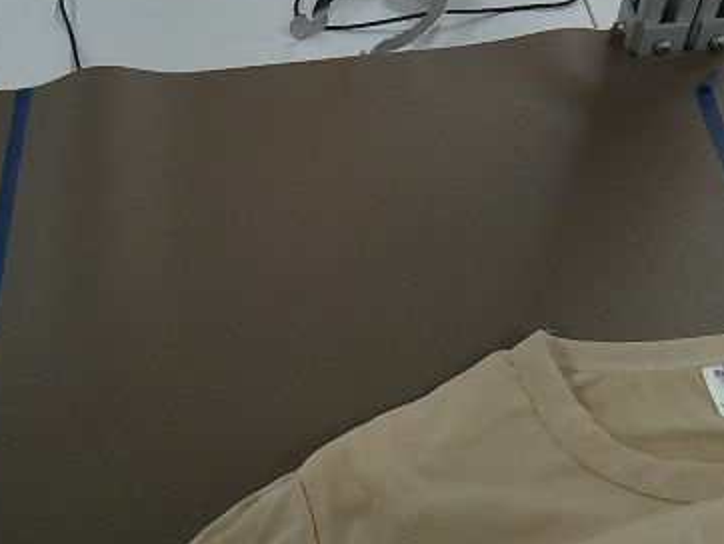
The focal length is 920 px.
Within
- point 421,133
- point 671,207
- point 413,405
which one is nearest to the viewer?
point 413,405

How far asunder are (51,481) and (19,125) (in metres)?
0.235

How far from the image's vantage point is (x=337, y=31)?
0.748m

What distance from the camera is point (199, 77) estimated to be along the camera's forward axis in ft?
1.841

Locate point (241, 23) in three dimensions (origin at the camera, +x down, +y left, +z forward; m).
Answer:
(-0.206, 0.100, 0.755)

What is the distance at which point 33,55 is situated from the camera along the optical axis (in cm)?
73.8

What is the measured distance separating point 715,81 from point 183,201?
313 millimetres

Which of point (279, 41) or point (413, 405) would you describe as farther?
point (279, 41)

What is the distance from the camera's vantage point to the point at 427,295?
18.27 inches

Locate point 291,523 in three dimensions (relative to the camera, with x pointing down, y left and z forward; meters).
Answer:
(0.106, 0.030, 0.393)

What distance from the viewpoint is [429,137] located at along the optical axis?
0.527 meters

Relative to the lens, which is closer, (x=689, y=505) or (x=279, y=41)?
(x=689, y=505)

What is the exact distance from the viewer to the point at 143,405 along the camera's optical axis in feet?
1.408

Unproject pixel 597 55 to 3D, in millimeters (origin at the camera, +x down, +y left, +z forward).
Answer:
(-130, -140, 563)

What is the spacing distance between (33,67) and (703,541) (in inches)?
23.51

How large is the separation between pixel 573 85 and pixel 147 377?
0.977 feet

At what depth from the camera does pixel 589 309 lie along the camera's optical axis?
45.8 cm

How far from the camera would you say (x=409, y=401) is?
0.431 metres

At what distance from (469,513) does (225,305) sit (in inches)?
6.16

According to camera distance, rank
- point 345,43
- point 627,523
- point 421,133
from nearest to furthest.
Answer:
point 627,523
point 421,133
point 345,43

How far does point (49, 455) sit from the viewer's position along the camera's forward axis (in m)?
0.414

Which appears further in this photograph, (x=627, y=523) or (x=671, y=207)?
(x=671, y=207)

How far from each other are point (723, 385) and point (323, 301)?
0.617ft
